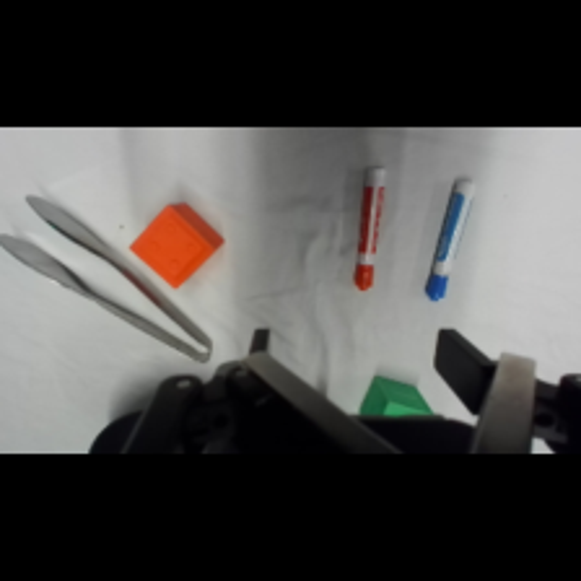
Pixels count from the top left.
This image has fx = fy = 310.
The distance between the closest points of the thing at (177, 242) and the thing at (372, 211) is 5.7 inches.
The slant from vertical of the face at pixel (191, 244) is 88 deg.
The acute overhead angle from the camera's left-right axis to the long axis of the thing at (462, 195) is 81 deg.
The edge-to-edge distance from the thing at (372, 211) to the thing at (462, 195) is 2.5 inches.
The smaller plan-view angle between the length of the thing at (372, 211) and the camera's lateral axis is 88 deg.
